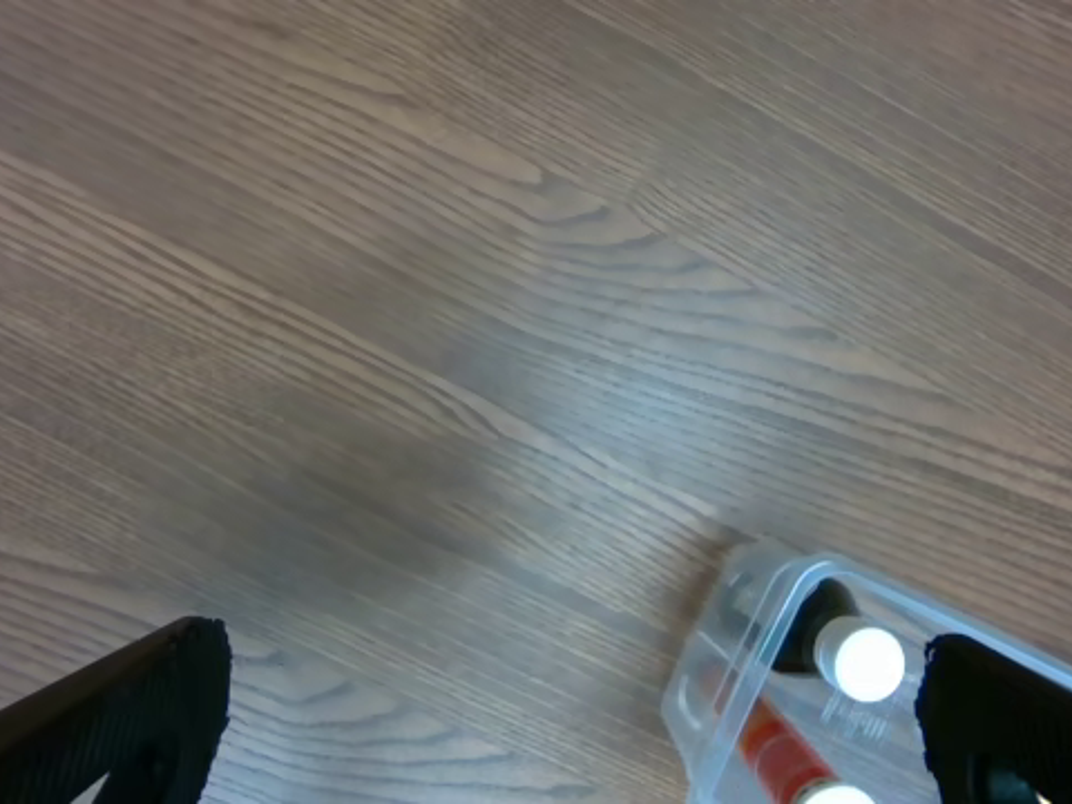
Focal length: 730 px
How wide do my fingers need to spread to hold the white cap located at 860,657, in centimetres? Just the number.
3.5
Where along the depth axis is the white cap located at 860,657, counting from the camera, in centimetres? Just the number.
28.6
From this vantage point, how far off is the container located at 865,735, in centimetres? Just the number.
41.0
